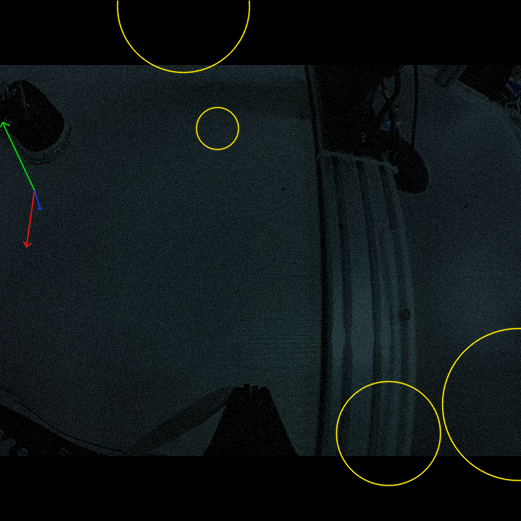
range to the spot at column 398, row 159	298 mm
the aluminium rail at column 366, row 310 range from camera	228 mm
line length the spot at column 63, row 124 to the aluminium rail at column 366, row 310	368 mm
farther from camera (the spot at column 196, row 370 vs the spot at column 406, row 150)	the spot at column 406, row 150
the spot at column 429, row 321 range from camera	232 mm
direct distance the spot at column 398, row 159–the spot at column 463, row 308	193 mm
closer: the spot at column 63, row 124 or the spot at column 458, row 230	the spot at column 63, row 124
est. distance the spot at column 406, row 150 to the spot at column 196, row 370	350 mm
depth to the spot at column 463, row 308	242 mm
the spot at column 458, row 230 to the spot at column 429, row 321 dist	131 mm
